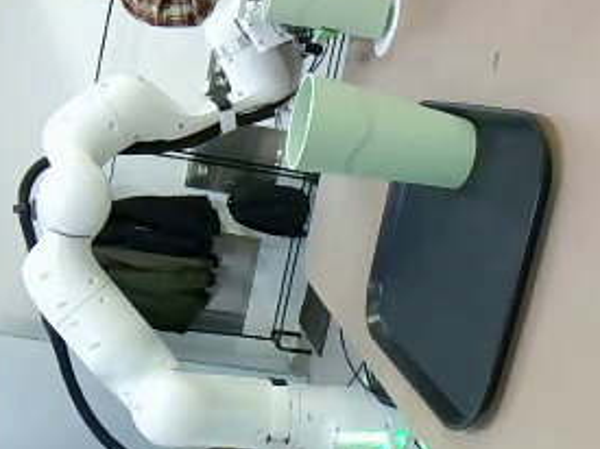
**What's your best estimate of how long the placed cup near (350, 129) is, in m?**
0.170 metres

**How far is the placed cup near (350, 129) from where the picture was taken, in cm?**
65.0 centimetres

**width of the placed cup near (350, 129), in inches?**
2.9 inches

